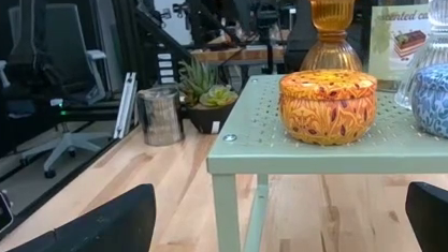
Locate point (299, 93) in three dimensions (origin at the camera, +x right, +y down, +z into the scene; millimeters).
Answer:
(44, -19, 202)

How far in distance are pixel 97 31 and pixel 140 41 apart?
10.000ft

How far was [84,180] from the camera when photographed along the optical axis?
536 mm

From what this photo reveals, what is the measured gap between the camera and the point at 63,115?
876mm

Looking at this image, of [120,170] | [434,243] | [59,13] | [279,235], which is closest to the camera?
[434,243]

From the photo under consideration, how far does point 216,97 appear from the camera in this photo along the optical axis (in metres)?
0.649

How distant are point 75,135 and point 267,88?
2.554 metres

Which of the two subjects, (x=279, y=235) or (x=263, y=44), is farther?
(x=263, y=44)

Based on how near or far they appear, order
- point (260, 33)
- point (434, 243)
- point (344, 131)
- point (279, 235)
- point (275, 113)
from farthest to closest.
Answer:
point (260, 33) → point (279, 235) → point (275, 113) → point (344, 131) → point (434, 243)

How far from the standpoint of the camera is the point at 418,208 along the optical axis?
0.096 meters

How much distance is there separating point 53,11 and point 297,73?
101.88 inches

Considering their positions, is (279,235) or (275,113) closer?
(275,113)

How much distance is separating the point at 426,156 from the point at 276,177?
313 millimetres

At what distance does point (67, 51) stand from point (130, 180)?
7.313 ft

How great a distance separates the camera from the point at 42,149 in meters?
2.650

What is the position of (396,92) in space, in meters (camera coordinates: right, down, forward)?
(0.156, -0.030, 0.300)

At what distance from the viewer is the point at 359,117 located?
0.631ft

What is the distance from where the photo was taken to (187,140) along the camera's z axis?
0.653m

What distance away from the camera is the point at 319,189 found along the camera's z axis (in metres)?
0.440

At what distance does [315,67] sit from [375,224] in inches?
7.70

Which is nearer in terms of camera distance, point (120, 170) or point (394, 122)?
point (394, 122)

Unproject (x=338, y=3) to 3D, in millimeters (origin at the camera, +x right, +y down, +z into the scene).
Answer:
(90, -95, 266)

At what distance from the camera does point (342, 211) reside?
0.388 metres
